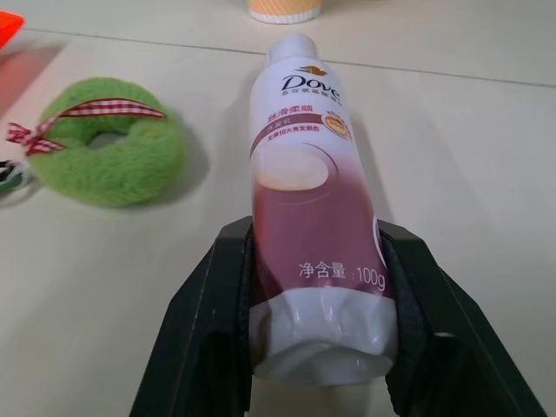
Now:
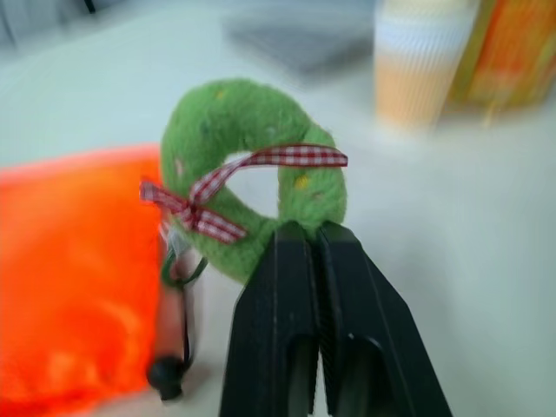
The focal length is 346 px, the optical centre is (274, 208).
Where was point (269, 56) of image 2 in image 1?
out of view
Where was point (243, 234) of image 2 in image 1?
moved
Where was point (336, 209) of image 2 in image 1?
moved
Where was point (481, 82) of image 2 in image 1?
out of view
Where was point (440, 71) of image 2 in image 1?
out of view
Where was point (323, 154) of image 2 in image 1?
moved
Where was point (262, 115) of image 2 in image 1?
moved
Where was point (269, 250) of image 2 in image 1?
on the gripper
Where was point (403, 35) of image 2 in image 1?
out of view
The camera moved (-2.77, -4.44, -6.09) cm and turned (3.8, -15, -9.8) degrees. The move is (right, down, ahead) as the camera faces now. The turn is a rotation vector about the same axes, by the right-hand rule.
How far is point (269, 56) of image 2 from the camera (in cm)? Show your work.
Match in image 1: out of view, so can't triangulate
Depth: about 43.7 cm
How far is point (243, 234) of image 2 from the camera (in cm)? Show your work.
Match in image 1: it moved, so can't triangulate
Depth: about 9.9 cm
